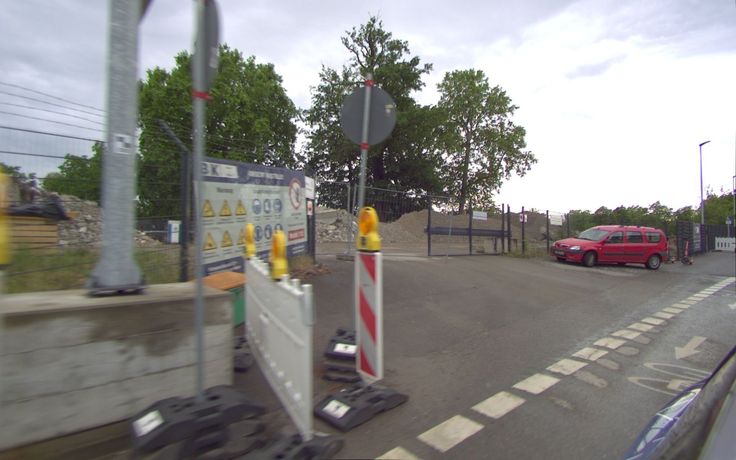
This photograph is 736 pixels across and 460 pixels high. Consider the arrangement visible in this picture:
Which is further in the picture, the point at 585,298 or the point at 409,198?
the point at 409,198

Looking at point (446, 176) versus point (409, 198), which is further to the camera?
point (409, 198)

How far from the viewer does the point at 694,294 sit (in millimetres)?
8791

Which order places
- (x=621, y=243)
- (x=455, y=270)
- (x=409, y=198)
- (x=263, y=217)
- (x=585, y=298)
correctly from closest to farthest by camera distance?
(x=263, y=217) < (x=585, y=298) < (x=455, y=270) < (x=621, y=243) < (x=409, y=198)

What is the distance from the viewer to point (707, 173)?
28.8 m

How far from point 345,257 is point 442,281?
2746mm

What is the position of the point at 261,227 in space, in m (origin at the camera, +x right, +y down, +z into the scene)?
(-1.78, 0.04, 6.69)

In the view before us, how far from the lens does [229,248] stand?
19.3 ft

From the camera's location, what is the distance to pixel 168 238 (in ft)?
18.4

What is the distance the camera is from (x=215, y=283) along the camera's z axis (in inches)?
177

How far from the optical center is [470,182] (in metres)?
48.7

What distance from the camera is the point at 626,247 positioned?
578 inches

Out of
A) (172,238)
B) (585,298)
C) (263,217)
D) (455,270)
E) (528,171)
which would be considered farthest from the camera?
(528,171)

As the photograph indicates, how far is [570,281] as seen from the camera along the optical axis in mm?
10439

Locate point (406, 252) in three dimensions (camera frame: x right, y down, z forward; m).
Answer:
(1.51, 0.91, 13.13)

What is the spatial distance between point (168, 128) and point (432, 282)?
19.7ft

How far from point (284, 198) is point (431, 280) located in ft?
12.6

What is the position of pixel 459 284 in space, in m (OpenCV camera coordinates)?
(2.17, 1.29, 8.63)

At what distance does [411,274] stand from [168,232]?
566cm

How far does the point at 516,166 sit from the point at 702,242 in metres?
22.7

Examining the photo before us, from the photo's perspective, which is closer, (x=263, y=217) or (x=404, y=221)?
(x=263, y=217)

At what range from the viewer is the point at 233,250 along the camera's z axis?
5979 mm

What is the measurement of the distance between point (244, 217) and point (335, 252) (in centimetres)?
594
